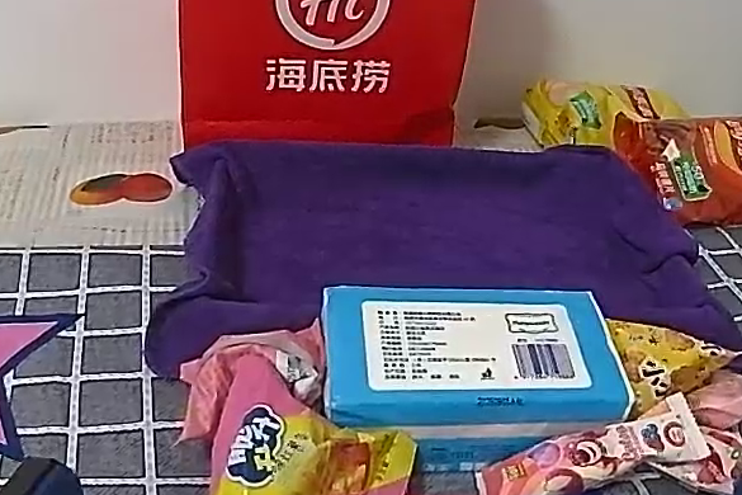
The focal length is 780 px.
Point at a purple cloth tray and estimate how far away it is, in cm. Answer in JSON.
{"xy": [292, 217], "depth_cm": 58.3}
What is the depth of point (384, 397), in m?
0.371
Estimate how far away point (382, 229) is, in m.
0.584
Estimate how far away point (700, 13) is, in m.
0.795
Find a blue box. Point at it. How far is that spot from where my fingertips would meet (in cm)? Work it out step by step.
Where the fingertips would meet: pixel (407, 445), depth ≈ 13.1 cm
Blue box: pixel (475, 372), depth ≈ 38.9 cm
Forward = object depth − fingertip depth = 38.9 − 13.1 = 25.8 cm
Right of the fingertips ≈ 3.4 cm
Down from the fingertips ≈ 3.1 cm
Total distance = √(forward² + right² + down²) = √(25.8² + 3.4² + 3.1²) = 26.2 cm
